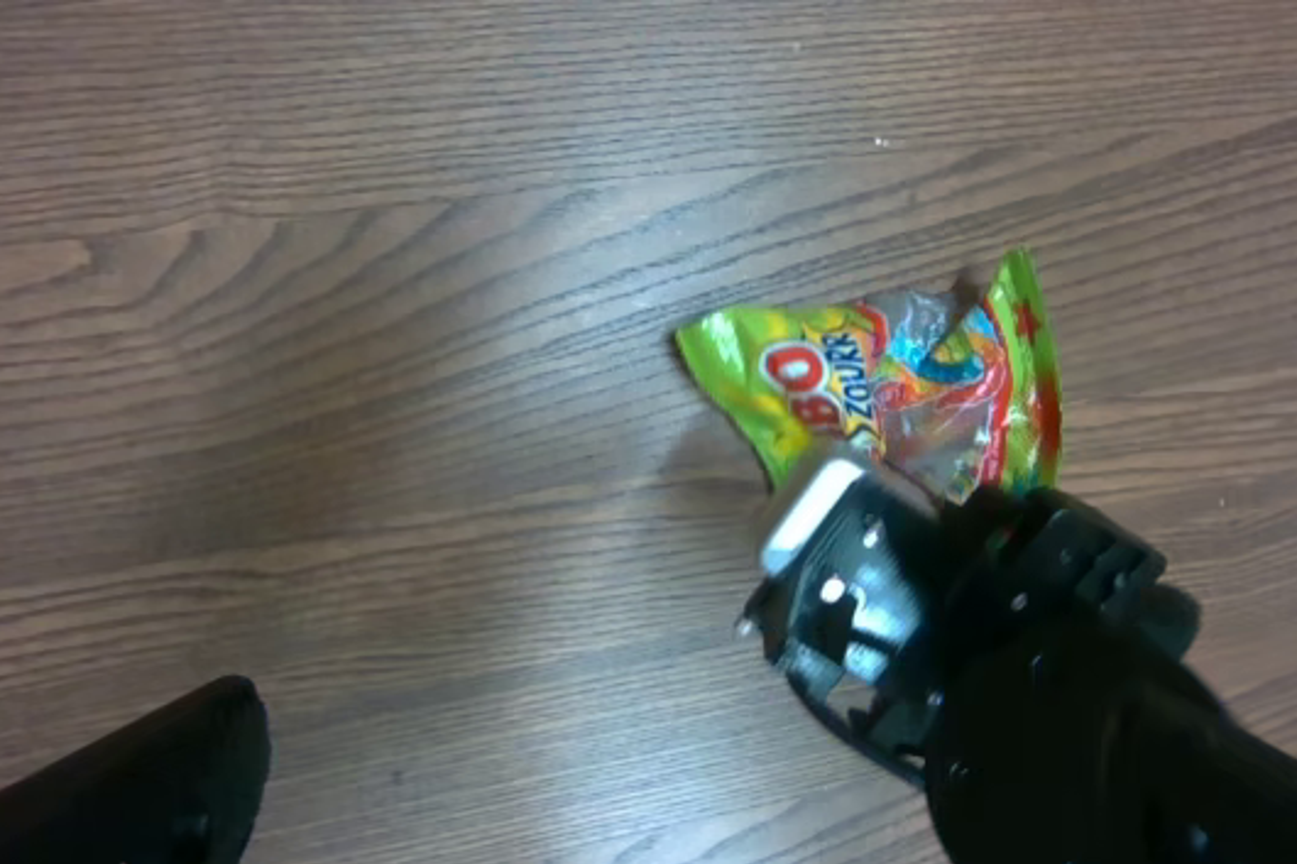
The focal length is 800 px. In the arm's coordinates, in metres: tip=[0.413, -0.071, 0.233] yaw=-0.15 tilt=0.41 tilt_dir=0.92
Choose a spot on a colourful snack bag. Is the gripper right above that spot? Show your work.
Colourful snack bag: at (857, 370)
Spot straight below the gripper: (555, 466)
Error right in the image ~ 0.127 m
Error up in the image ~ 0.040 m
Image right, in the arm's axes = (cos(yaw), sin(yaw)) = (cos(-0.15), sin(-0.15)) = (0.989, -0.149)
Image up, in the arm's axes = (-sin(yaw), cos(yaw)) = (0.149, 0.989)
Move = error right * image right + error up * image up = 0.127 * (0.989, -0.149) + 0.040 * (0.149, 0.989) = (0.132, 0.021) m
Target = tip + move = (0.413, -0.071) + (0.132, 0.021) = (0.545, -0.050) m
Distance to move = sqrt(0.132**2 + 0.021**2) = 0.134 m
Lined up (within 0.02 m)? 0.134 >= 0.02, so no
